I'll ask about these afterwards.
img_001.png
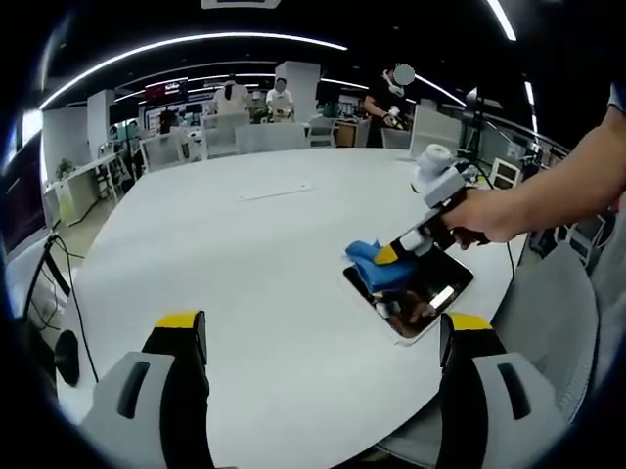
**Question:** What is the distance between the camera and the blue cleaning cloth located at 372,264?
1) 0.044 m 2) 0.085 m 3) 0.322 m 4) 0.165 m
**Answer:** 3)

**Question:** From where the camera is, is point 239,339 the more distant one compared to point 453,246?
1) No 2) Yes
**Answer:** 1)

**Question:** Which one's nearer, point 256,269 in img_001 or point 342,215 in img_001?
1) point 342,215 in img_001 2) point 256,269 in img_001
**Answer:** 2)

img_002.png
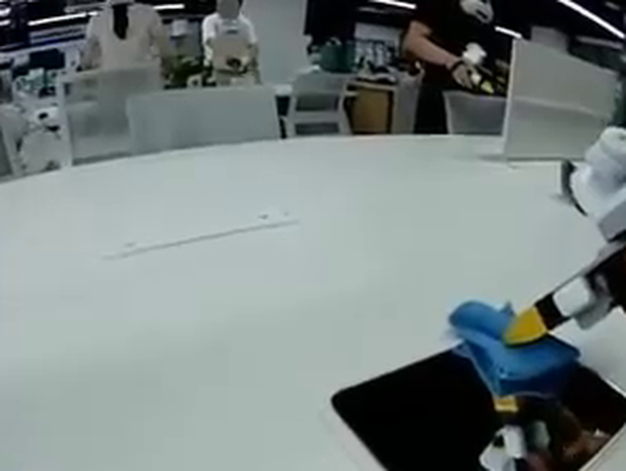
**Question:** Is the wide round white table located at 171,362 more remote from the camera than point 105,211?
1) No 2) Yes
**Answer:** 1)

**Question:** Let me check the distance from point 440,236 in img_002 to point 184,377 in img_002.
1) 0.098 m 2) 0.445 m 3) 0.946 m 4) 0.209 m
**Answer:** 2)

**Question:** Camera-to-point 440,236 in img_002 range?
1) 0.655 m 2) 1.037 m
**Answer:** 1)

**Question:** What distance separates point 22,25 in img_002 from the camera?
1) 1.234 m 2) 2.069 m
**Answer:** 2)

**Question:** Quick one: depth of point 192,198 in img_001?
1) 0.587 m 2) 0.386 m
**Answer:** 1)

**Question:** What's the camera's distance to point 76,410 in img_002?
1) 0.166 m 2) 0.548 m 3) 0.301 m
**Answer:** 3)

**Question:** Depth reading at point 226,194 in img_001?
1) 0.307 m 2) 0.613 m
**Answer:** 2)

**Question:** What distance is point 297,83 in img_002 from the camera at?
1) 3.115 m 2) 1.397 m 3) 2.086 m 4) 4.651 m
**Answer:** 1)

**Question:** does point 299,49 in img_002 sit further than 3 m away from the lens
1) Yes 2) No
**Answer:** 1)

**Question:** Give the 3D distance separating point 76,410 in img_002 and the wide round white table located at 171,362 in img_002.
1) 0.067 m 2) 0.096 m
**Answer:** 2)

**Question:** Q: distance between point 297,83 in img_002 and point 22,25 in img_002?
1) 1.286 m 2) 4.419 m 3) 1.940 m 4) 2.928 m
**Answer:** 3)

